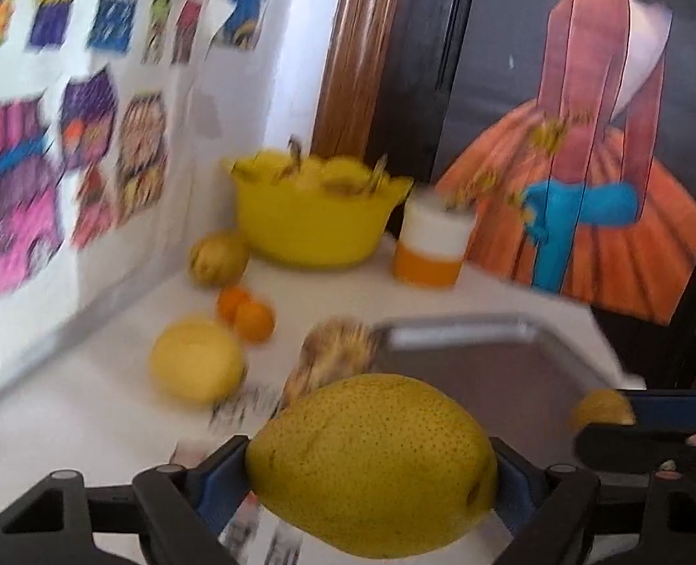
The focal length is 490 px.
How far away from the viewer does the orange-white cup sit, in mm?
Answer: 514
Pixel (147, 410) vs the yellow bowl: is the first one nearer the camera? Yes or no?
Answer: Yes.
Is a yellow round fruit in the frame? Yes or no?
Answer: Yes.
